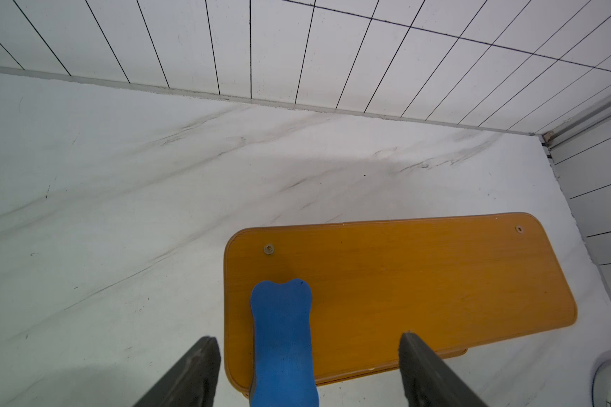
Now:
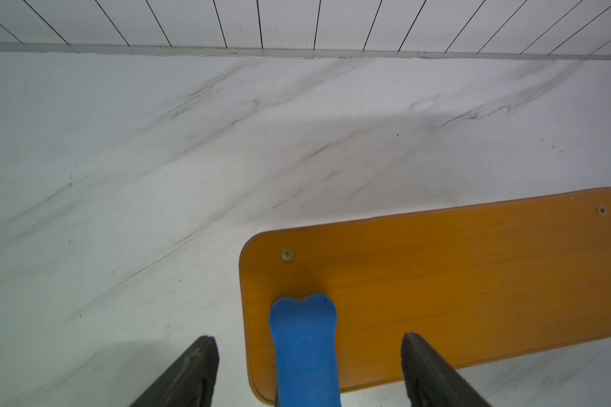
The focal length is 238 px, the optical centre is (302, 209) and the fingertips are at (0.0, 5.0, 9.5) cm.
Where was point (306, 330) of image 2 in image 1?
[284, 308]
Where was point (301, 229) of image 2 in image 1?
[282, 228]
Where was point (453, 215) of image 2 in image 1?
[408, 224]
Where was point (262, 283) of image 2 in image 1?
[245, 273]
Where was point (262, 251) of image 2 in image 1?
[247, 244]
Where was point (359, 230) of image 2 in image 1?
[332, 232]
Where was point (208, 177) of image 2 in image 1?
[191, 199]
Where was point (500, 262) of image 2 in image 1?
[447, 265]
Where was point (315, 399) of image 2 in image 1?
[290, 374]
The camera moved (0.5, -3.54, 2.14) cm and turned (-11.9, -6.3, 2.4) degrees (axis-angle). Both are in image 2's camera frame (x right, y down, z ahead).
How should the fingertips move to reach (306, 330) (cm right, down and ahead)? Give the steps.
Match in image 1: (284, 308)
Lens distortion: small
With the camera's turn undone = (284, 308) rotated by (11.9, 6.3, -2.4) degrees = (313, 254)
Disparity in y = 254 − 330 = -76 px
Pixels from centre = 254 − 209 = 45 px
Depth = (focal length × move down − pixels from centre × move ahead) ÷ disparity = (238 × (-3.54) − 45 × 2.14) ÷ (-76) = (-842.52 − 96.3) ÷ (-76) = -938.82 ÷ (-76) = 12.4 cm
Right of the camera ≈ 0.2 cm
Down from the camera ≈ 5.9 cm
From the fingertips = (right, down, depth) − fingertips = (0.2, 5.9, 12.4) − (0.0, 5.0, 9.5) = (0.2, 0.9, 2.9) cm
If I closed now, would that point be between the fingertips? no
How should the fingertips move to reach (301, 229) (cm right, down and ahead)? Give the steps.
Match in image 1: (282, 228)
Lens distortion: small
With the camera's turn undone = (282, 228) rotated by (11.9, 6.3, -2.4) degrees = (308, 179)
Disparity in y = 179 − 229 = -50 px
Pixels from centre = 179 − 209 = -30 px
Depth = (focal length × move down − pixels from centre × move ahead) ÷ disparity = (238 × (-3.54) − (-30) × 2.14) ÷ (-50) = (-842.52 − (-64.2)) ÷ (-50) = -778.32 ÷ (-50) = 15.6 cm
Right of the camera = (x − centre x) × depth ÷ focal length = (301 − 302) × 15.6 ÷ 238 = -0.1 cm
Down from the camera = (y − centre y) × depth ÷ focal length = (229 − 209) × 15.6 ÷ 238 = 1.3 cm
From the fingertips = (right, down, depth) − fingertips = (-0.1, 1.3, 15.6) − (0.0, 5.0, 9.5) = (-0.1, -3.7, 6.1) cm
If I closed now, would that point be between the fingertips? no
